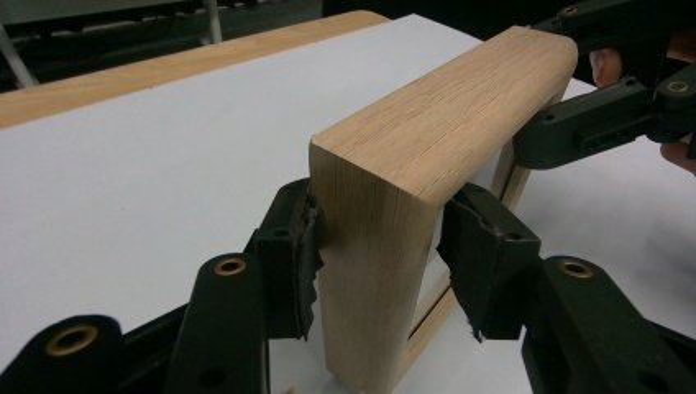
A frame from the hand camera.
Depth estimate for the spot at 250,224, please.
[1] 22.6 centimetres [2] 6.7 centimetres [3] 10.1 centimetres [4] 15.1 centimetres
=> [1]
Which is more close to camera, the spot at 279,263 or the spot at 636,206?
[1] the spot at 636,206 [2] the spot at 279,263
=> [2]
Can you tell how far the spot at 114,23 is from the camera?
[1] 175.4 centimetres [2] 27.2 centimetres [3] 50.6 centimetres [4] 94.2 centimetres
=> [1]
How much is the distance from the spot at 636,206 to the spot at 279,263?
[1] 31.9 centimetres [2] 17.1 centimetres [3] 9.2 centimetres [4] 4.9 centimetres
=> [1]
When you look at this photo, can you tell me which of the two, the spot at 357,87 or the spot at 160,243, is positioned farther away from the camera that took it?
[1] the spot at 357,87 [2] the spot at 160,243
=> [1]
